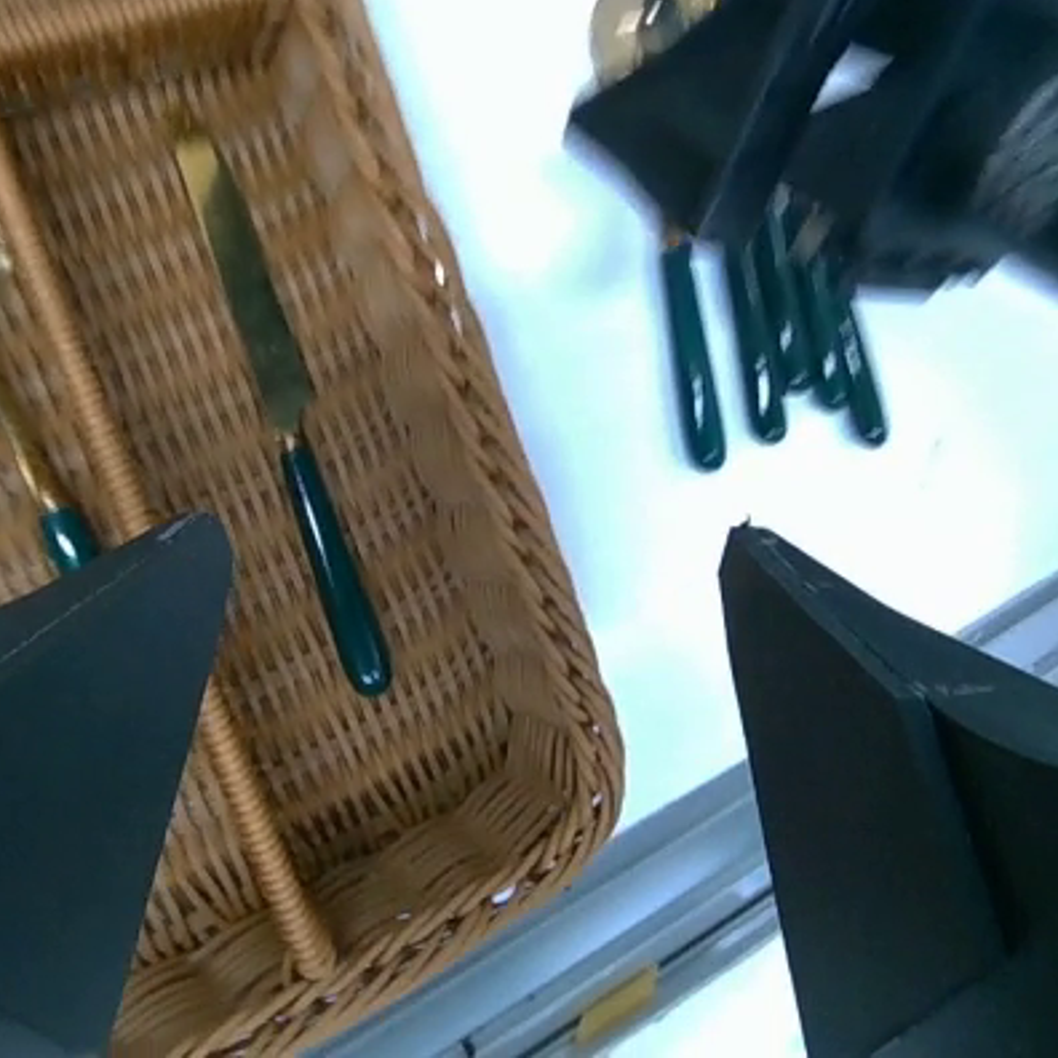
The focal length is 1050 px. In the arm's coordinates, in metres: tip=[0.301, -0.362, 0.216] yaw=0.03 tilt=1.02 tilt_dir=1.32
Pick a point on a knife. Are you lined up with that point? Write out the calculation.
Knife: pixel (281, 423)
Where the gripper would land if lowered vertically: (238, 521)
Error right in the image ≈ 0.012 m
Error up in the image ≈ 0.031 m
Image right, in the arm's axes = (cos(yaw), sin(yaw)) = (cos(0.03), sin(0.03)) = (1.000, 0.030)
Image up, in the arm's axes = (-sin(yaw), cos(yaw)) = (-0.030, 1.000)
Move = error right · image right + error up · image up = 0.012 · (1.000, 0.030) + 0.031 · (-0.030, 1.000) = (0.011, 0.031) m
Goal = tip + move = (0.301, -0.362) + (0.011, 0.031) = (0.312, -0.331) m
Distance to move = √(0.011² + 0.031²) = 0.033 m
Lined up (within 0.02 m)? 0.033 ≥ 0.02, so no
